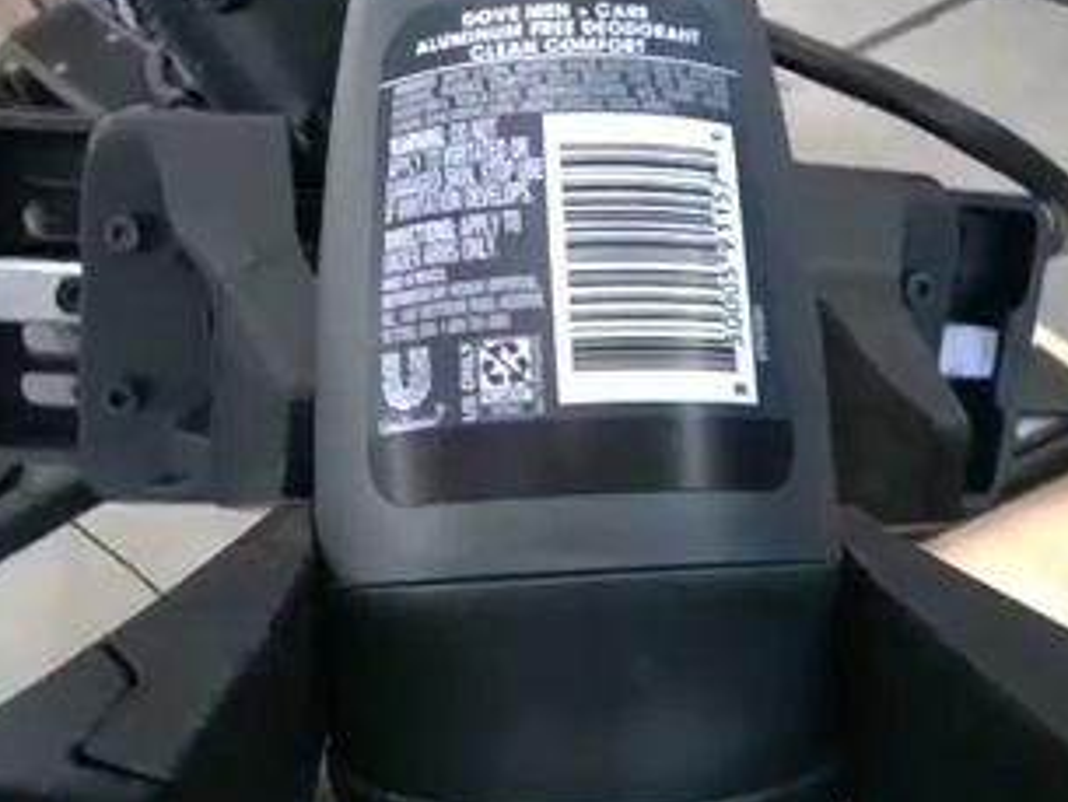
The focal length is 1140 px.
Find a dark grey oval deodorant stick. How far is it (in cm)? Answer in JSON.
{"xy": [576, 481], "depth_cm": 8.1}
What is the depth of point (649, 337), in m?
0.084
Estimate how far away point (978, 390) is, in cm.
20.2
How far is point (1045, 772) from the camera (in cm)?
6.6
